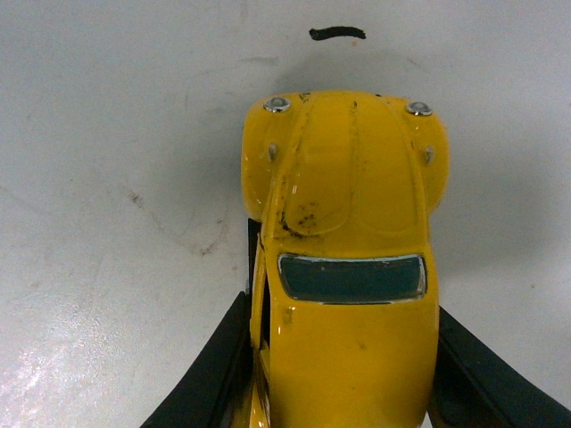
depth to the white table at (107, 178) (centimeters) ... 9.5
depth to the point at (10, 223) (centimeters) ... 9.4
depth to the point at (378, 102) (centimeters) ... 8.0
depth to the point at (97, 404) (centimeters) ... 10.4
